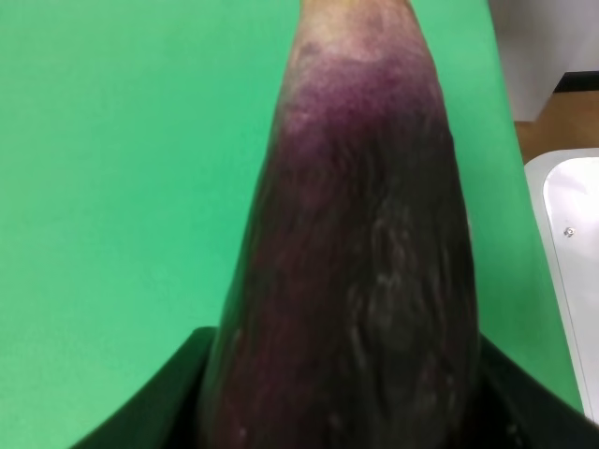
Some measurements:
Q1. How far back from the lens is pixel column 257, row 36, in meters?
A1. 0.40

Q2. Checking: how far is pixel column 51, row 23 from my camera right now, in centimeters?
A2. 41

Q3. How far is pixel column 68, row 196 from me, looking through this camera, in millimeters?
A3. 361

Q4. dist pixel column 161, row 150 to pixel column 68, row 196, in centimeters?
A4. 6

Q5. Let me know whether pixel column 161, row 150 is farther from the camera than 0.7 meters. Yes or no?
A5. No

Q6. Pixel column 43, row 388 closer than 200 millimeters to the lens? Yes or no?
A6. No

